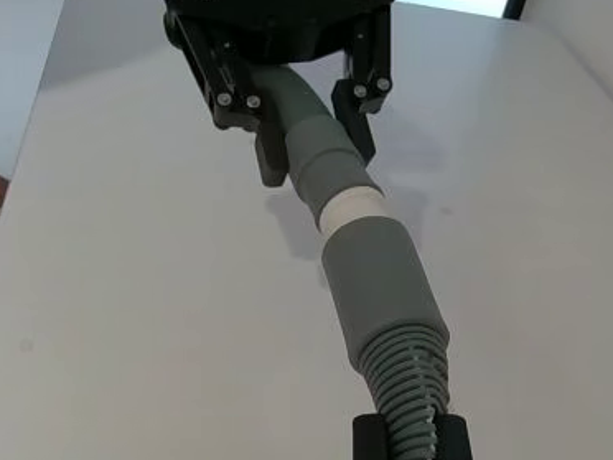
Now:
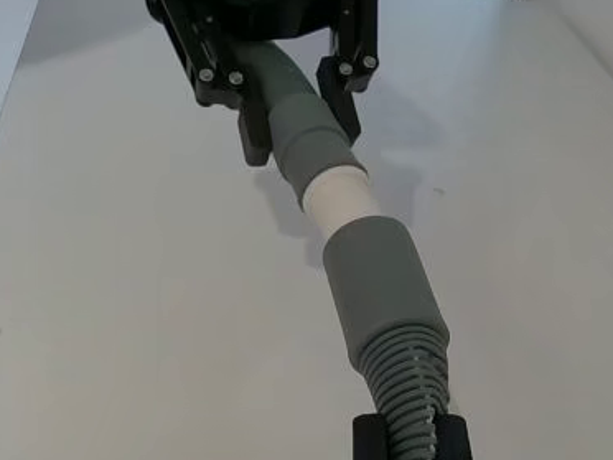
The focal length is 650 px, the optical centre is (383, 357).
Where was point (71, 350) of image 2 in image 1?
[96, 363]
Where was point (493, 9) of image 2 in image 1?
[495, 31]
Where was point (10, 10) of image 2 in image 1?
[20, 29]
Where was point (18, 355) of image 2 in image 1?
[46, 368]
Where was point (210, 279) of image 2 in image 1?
[227, 295]
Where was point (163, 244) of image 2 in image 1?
[182, 262]
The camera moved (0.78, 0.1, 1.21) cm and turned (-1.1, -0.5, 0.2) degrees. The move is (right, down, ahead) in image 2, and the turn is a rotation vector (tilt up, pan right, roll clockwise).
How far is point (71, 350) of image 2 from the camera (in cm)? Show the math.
Same point in image 1: (96, 363)
Lens distortion: small
With the camera's turn undone = (96, 363) rotated by (1.1, 0.5, -0.2) degrees = (103, 352)
Disparity in x = 103 − 71 = 32 px
Pixels from centre = 103 − 383 = -280 px
Depth = (focal length × move right − pixels from centre × move ahead) / disparity = (650 × 0.78 − (-280) × 1.21) / 32 = (507 − (-338.8)) / 32 = 845.8 / 32 = 26.4 cm
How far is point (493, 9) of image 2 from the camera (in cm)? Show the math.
Same point in image 1: (495, 31)
Lens distortion: small
With the camera's turn undone = (495, 31) rotated by (1.1, 0.5, -0.2) degrees = (501, 14)
Disparity in x = 501 − 493 = 8 px, too small to triangulate
Estimated depth ≈ 67.1 cm
